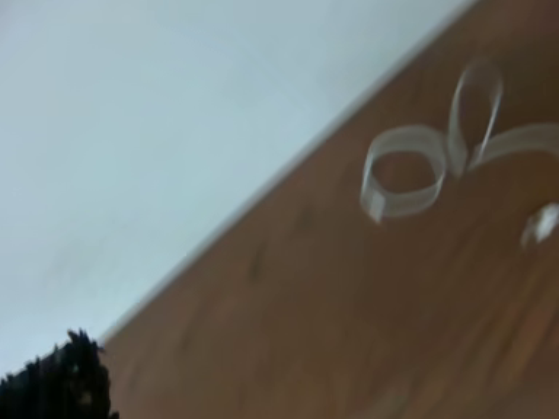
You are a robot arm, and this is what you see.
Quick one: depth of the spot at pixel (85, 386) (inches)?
3.7

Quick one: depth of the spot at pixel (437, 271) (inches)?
17.9

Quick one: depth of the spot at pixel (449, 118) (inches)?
19.7

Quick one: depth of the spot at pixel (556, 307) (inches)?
14.9

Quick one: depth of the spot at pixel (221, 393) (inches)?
22.1

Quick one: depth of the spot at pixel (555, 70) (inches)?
17.6

